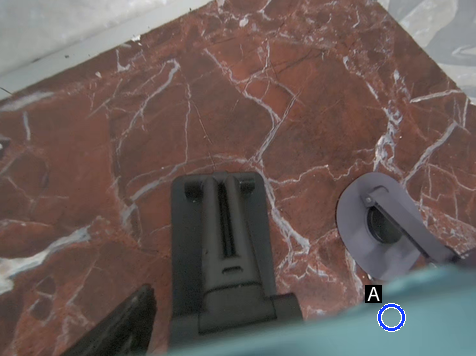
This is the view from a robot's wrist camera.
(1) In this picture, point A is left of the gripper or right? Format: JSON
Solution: {"result": "right"}
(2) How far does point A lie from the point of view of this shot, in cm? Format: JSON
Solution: {"result_cm": 5.9}
